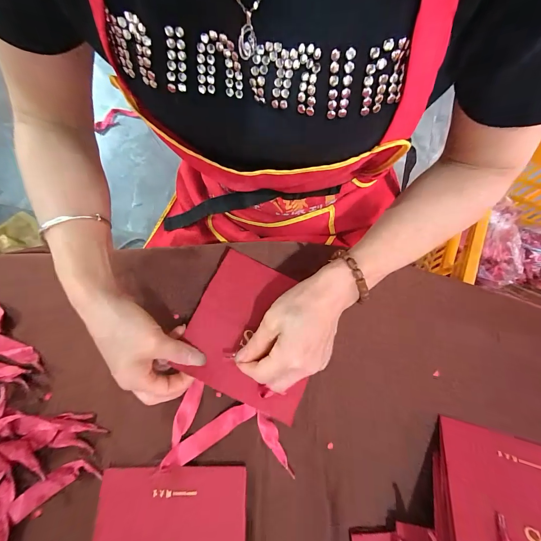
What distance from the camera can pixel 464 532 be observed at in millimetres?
227

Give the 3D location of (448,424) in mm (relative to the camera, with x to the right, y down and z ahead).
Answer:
(180, 155, 280)

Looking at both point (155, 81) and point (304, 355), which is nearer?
point (155, 81)

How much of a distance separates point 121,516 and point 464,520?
1.000 feet

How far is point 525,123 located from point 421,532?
13.32 inches

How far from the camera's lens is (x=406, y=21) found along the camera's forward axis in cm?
13.2

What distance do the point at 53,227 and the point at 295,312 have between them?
22.6 cm

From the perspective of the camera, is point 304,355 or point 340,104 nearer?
point 340,104

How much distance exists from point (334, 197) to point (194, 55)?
24.0 centimetres

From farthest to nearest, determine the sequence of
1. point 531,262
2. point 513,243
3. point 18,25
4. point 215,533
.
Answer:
1. point 531,262
2. point 513,243
3. point 215,533
4. point 18,25

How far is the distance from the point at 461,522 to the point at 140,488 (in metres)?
0.286

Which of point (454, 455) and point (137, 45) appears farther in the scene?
point (454, 455)

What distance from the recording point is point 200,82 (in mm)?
176

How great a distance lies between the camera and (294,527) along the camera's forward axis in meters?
0.270

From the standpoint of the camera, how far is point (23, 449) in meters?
0.273

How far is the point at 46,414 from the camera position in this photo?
0.954ft

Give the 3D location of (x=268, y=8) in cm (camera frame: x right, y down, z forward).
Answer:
(-0.1, -13.9, 14.7)

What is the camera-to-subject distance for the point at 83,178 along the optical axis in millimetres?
274

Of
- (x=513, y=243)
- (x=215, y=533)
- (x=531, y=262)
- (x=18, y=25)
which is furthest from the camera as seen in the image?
(x=531, y=262)

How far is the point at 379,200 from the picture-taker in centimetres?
38.7

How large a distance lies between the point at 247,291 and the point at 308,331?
9.9 cm

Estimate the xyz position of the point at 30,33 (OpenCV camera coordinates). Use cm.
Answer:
(-16.7, -16.5, 19.4)

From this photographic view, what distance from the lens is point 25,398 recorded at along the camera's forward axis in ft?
0.992
